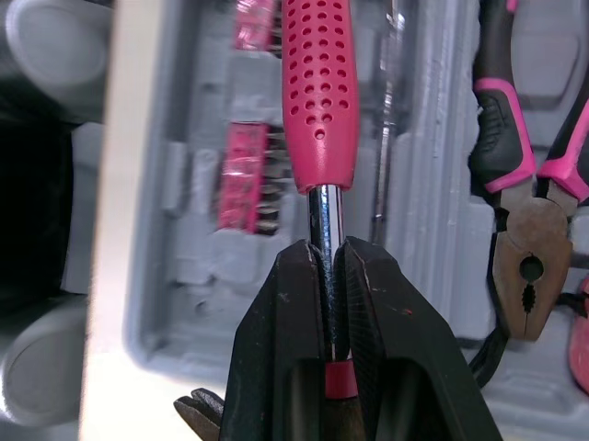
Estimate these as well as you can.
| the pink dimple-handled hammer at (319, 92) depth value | 10.9 cm |
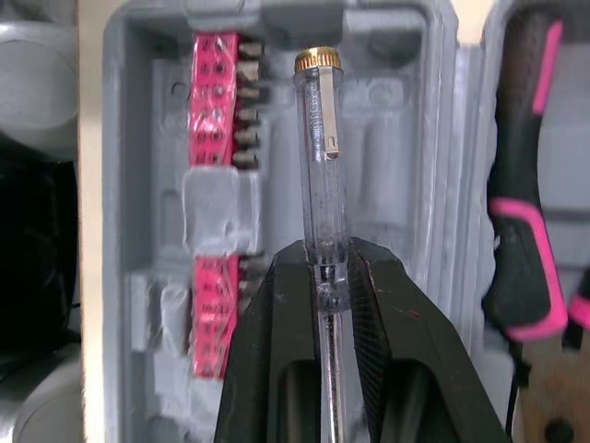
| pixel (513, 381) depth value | 11.1 cm |
